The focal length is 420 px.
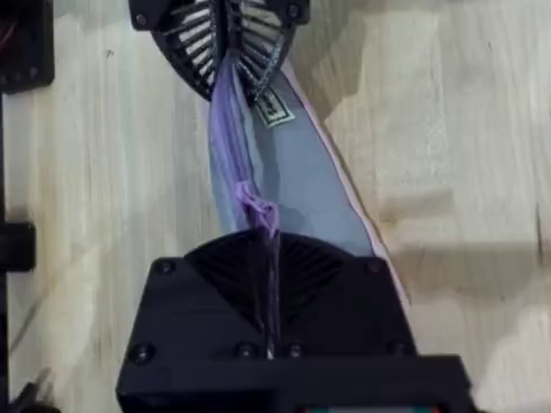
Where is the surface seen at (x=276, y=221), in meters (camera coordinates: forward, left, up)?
(0.210, 0.000, -0.008)

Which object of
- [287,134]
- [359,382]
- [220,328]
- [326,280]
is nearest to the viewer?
[359,382]

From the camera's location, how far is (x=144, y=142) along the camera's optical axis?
35.3 cm

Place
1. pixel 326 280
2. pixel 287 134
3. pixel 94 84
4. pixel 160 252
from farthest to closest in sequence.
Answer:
pixel 94 84 > pixel 160 252 > pixel 287 134 > pixel 326 280

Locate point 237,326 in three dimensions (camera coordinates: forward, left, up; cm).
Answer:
(12.4, 1.1, -3.5)

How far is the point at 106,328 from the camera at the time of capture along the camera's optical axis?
36.6cm

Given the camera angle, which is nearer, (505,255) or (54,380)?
(505,255)

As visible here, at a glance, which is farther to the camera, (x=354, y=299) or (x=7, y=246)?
(x=7, y=246)

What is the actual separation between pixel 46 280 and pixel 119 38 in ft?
0.767

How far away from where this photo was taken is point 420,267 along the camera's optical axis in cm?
27.4

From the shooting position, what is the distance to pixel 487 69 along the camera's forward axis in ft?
0.859

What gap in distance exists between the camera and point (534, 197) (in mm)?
252

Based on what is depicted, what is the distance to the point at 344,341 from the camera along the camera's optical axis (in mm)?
119

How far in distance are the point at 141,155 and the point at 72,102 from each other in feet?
0.311

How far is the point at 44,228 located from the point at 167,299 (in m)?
0.320

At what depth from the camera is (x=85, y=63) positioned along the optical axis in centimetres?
37.8

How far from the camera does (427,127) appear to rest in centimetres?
27.4

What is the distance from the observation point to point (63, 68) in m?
0.387

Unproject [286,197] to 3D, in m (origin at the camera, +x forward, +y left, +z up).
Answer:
(0.237, -0.006, 0.005)

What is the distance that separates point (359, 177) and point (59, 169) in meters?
0.279

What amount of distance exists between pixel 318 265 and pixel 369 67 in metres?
0.185

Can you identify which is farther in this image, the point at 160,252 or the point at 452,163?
the point at 160,252

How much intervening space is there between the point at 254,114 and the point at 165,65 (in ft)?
0.488
